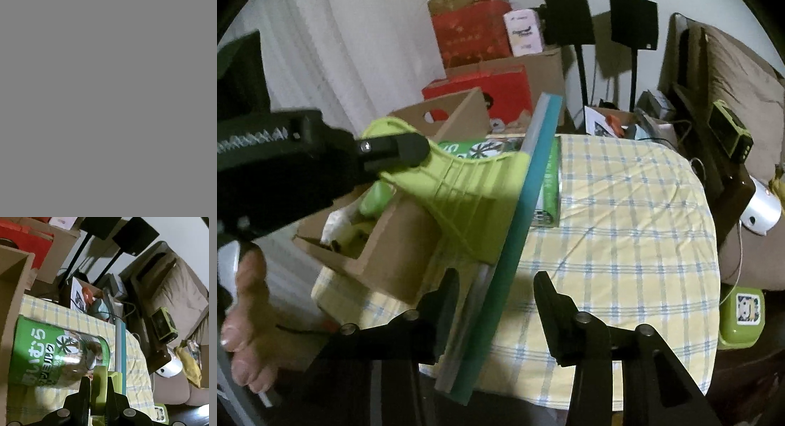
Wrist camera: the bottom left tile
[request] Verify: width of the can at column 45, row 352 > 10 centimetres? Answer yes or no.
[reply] no
